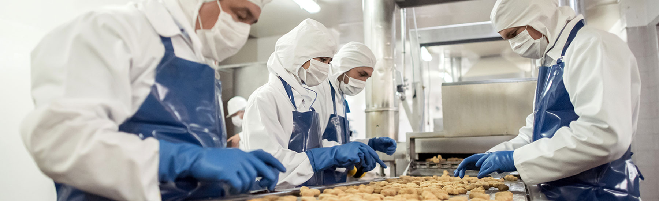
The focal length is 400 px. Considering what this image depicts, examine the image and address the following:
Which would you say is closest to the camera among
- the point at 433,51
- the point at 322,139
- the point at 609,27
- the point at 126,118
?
the point at 126,118

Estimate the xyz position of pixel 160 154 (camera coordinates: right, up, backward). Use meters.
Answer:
(-0.41, -0.13, -0.95)

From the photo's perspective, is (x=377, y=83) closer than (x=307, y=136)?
No

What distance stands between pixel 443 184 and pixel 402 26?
258 centimetres

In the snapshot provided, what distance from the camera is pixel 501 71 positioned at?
28.5 ft

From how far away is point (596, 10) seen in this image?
4898 mm

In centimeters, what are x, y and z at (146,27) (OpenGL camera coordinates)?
(-50, 20, -109)

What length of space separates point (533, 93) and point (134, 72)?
2.70 meters

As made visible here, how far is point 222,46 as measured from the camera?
128cm

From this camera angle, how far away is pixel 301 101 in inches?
84.3

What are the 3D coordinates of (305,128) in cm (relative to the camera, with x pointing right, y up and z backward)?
(-12, -15, -208)

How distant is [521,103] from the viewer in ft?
9.50

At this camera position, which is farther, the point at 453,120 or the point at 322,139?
the point at 453,120

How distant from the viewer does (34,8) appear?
8.62ft

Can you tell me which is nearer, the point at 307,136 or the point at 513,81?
the point at 307,136

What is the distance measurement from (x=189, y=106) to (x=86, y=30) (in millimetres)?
327

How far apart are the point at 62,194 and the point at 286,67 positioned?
1266 mm

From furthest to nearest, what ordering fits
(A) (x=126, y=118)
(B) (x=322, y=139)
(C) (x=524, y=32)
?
(B) (x=322, y=139)
(C) (x=524, y=32)
(A) (x=126, y=118)

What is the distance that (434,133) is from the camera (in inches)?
118

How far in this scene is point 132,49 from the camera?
1.02m

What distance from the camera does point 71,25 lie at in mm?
948

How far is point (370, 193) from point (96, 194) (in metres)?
0.89

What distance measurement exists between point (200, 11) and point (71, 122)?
1.72ft
